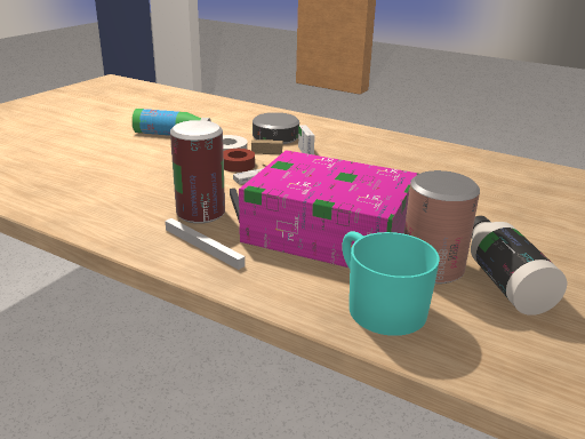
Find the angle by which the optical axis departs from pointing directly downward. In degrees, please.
62°
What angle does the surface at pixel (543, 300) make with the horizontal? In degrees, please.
90°
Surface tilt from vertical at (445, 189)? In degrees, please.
89°
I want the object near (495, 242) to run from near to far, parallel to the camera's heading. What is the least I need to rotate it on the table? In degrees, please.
11°
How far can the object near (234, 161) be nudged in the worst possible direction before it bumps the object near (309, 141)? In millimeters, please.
89 mm
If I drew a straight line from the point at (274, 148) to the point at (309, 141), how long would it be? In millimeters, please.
62 mm
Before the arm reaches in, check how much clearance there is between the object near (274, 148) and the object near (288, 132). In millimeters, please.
30 mm
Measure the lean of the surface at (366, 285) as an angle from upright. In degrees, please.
2°
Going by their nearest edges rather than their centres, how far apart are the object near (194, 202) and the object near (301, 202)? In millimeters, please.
51 mm
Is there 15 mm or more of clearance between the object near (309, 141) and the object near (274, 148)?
yep
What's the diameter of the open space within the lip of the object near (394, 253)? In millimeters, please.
82 mm
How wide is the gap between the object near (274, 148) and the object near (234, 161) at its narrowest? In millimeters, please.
27 mm
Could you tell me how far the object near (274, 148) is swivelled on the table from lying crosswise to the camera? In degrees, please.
0°
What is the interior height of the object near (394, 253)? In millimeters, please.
65 mm
